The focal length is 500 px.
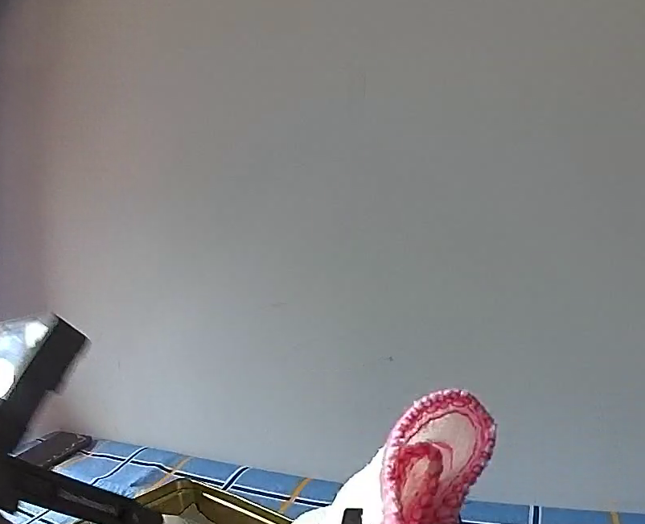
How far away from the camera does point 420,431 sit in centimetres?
9.5

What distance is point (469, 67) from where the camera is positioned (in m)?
0.421

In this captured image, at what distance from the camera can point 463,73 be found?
423 mm

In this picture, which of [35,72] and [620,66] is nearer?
[620,66]

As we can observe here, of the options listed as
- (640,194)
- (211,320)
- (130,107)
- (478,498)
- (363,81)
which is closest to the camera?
(640,194)

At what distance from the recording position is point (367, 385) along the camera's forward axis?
1.522 ft

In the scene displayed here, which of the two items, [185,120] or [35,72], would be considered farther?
[35,72]

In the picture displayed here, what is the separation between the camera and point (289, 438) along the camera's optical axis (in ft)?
1.638

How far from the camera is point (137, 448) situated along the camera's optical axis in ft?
1.885

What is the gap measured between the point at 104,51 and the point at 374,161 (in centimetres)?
44.2

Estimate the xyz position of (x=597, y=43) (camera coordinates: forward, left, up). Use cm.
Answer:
(37.1, -23.2, 21.8)

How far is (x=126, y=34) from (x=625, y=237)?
0.640m

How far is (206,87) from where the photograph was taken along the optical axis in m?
0.536

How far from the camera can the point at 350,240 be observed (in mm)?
469

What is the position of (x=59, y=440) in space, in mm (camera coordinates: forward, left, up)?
(601, 385, -223)

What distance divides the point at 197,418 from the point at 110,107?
42.2cm

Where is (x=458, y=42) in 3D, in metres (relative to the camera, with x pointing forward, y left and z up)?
(0.423, -0.116, 0.214)

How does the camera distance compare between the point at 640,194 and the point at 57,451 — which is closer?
the point at 640,194

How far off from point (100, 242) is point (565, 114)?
0.551 meters

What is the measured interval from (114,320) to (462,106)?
18.71 inches

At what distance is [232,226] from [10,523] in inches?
14.90

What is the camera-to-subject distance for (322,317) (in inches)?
18.98

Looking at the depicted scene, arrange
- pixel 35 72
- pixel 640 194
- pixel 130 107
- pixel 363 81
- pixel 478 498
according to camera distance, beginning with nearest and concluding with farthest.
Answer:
pixel 640 194 < pixel 478 498 < pixel 363 81 < pixel 130 107 < pixel 35 72
